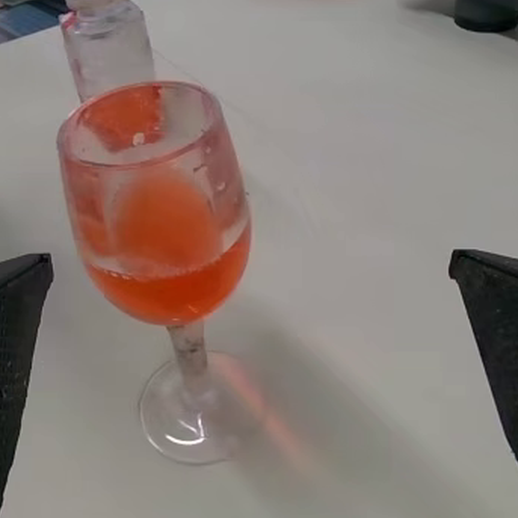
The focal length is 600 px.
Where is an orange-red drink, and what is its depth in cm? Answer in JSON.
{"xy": [168, 263], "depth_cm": 22.3}
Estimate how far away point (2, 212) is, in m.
0.47
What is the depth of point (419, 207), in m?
0.41
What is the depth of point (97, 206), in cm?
21.8
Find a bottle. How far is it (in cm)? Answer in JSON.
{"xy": [104, 37], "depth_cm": 41.3}
